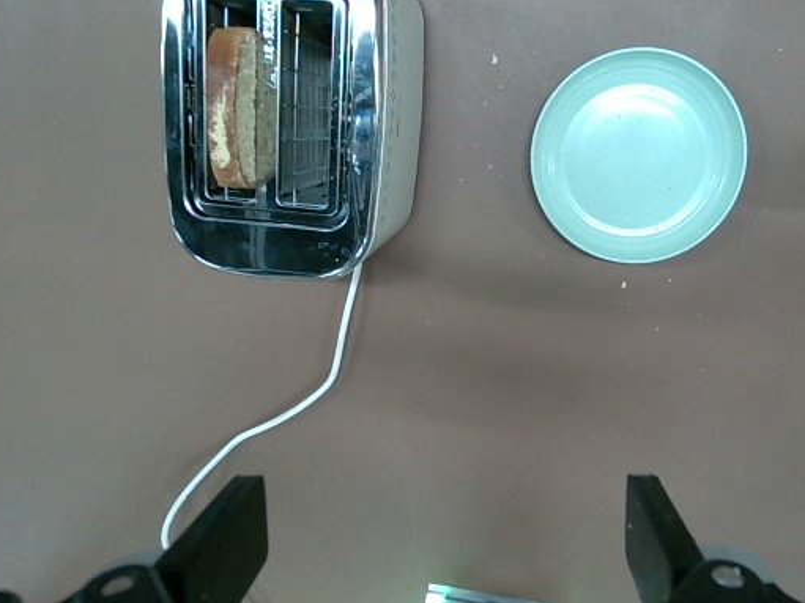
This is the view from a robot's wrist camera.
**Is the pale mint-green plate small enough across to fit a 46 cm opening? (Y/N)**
Y

